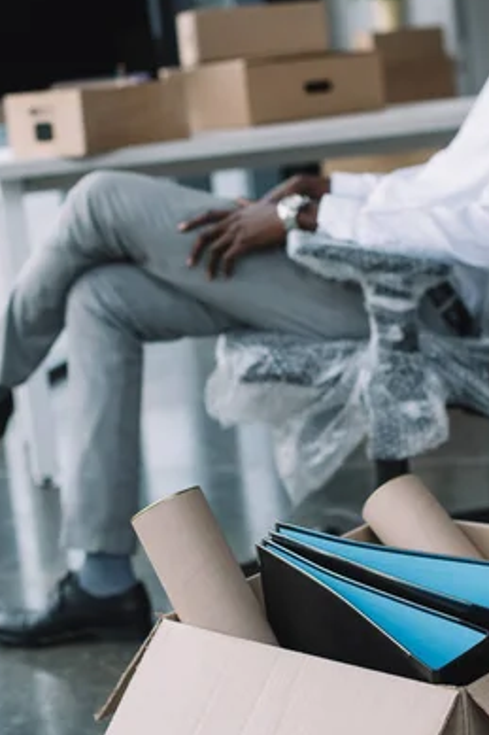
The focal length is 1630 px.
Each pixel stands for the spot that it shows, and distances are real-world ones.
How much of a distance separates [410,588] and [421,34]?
3.22 m

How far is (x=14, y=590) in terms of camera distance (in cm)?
299

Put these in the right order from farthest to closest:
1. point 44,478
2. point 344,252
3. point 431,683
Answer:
1. point 44,478
2. point 344,252
3. point 431,683

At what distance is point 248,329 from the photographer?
2.71 m

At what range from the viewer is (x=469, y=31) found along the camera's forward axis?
7026 mm

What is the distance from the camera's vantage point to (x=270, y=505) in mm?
3390

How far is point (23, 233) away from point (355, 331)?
1222 millimetres

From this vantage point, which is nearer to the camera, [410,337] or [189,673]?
[189,673]

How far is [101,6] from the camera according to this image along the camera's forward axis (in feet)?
12.6

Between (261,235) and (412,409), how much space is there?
37 centimetres

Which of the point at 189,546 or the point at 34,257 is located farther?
the point at 34,257

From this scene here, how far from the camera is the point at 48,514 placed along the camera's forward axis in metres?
3.50

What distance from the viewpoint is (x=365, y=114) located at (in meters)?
3.64

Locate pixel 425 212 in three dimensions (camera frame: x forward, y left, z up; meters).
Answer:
(2.50, -0.28, 0.24)

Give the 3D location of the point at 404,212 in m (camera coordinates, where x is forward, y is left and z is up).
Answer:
(2.52, -0.25, 0.24)

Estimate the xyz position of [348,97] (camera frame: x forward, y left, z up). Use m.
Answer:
(3.66, -0.23, 0.61)

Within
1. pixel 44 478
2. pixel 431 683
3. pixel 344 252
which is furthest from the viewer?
pixel 44 478

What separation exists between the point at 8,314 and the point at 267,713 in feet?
5.18

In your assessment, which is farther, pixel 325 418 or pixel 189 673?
pixel 325 418

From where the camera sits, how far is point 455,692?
4.10 feet

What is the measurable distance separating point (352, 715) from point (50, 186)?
7.96 feet

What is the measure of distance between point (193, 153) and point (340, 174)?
64 cm

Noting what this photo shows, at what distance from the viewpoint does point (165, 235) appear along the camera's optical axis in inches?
103
